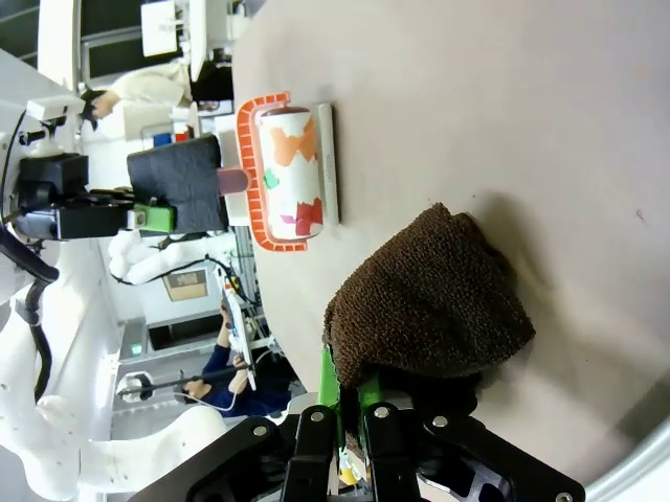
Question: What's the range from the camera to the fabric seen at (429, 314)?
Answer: 127 millimeters.

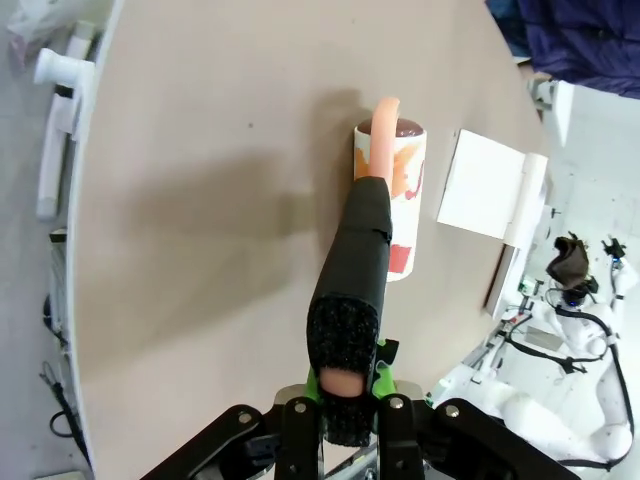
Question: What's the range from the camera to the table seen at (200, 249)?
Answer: 170 millimeters.

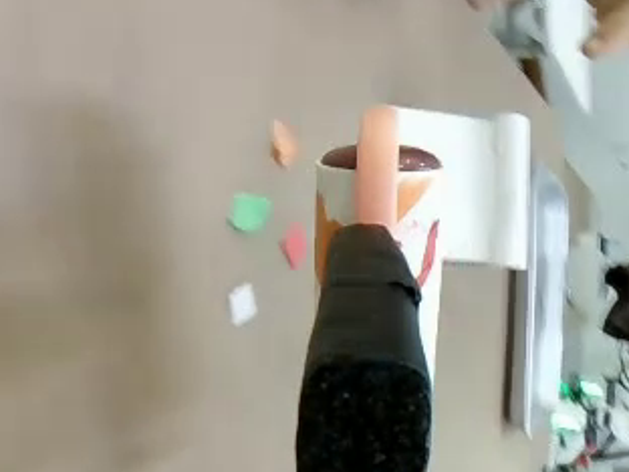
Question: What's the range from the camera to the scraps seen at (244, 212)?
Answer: 346 millimeters.

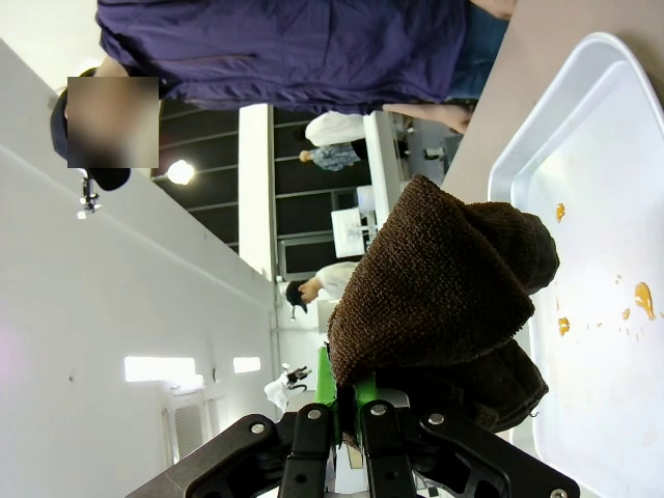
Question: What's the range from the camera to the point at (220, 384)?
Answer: 3691 millimeters.

